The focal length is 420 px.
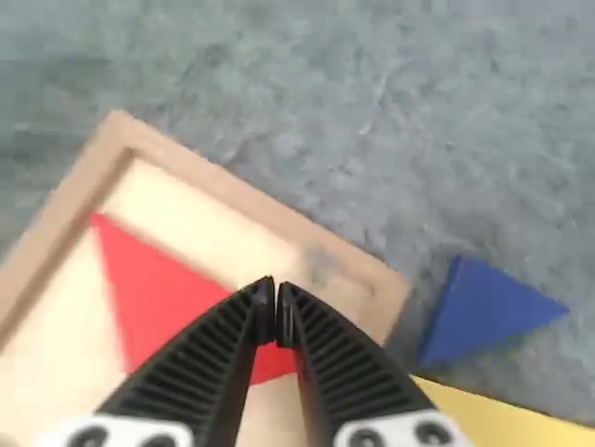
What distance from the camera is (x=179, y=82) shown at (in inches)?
6.68

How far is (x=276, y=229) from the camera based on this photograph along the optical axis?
0.510 feet

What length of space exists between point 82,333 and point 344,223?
10.2 centimetres

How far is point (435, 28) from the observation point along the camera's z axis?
193mm

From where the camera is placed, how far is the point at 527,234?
0.589ft

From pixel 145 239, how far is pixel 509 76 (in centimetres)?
17.4

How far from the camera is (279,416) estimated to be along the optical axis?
147 millimetres

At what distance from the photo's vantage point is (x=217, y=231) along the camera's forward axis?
0.517 feet

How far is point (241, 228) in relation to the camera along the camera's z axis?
15.9 centimetres

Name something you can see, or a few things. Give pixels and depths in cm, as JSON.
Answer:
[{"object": "red triangle", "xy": [159, 290], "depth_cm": 15.1}]

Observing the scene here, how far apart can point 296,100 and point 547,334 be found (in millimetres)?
141

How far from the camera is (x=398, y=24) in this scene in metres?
0.191

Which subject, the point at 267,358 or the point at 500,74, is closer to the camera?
the point at 267,358

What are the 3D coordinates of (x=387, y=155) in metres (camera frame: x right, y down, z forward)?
(0.039, -0.027, 0.177)

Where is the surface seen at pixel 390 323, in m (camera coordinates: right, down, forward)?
(0.037, 0.039, 0.159)

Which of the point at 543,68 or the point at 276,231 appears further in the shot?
the point at 543,68

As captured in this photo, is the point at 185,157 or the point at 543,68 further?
the point at 543,68

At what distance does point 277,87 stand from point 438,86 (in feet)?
0.235
